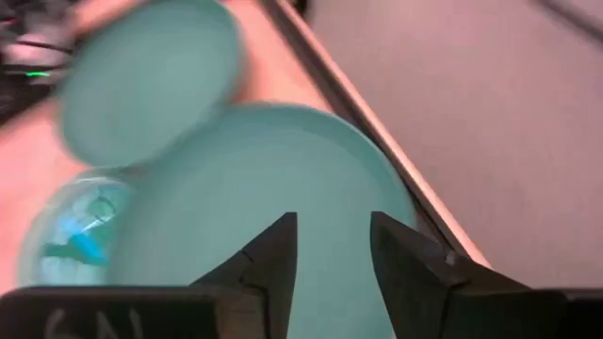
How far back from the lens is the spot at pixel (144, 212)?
28.3 cm

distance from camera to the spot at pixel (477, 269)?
6.5 cm

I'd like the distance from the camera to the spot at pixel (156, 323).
3.6 cm

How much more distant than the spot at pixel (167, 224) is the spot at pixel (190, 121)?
7.3 cm

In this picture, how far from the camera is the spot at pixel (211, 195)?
29.8 cm

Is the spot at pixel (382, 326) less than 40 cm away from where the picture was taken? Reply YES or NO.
YES

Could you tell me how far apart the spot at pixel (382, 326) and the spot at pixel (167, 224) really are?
20.6 cm

